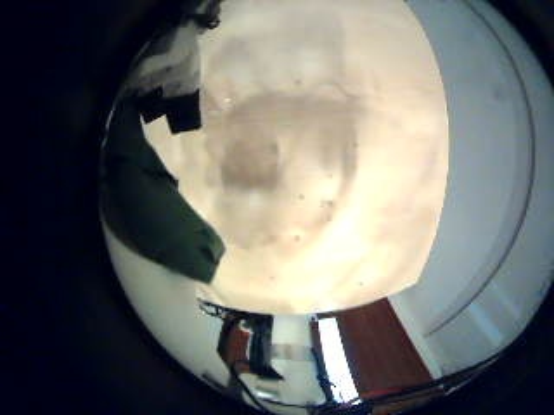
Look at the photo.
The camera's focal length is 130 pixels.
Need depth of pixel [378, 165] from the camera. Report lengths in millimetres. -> 155 mm
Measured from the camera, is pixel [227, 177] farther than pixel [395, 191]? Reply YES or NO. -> NO
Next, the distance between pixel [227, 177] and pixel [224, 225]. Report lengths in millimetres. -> 71 mm
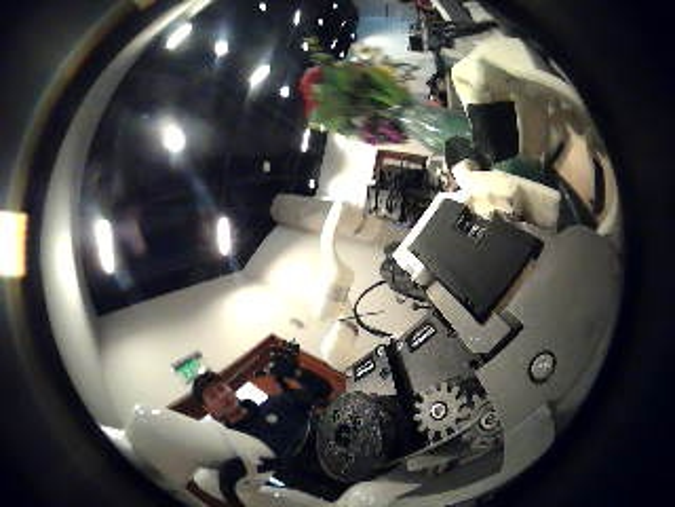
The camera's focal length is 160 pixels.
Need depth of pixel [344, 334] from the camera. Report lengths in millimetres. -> 439 mm
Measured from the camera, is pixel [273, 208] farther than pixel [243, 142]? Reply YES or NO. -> YES
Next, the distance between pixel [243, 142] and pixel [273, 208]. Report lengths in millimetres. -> 1390 mm
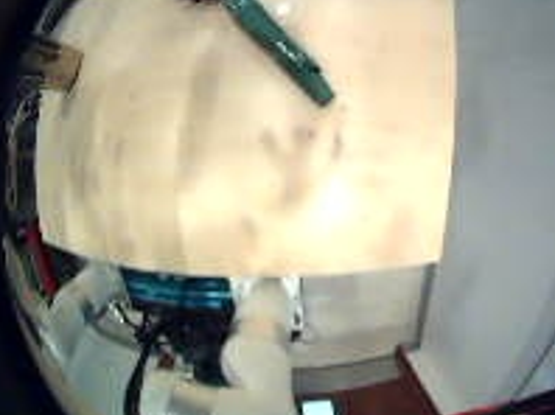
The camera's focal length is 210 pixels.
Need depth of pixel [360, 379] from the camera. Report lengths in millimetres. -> 1123 mm
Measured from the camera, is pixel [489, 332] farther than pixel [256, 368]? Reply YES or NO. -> YES
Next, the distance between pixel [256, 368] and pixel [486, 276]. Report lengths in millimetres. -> 914 mm
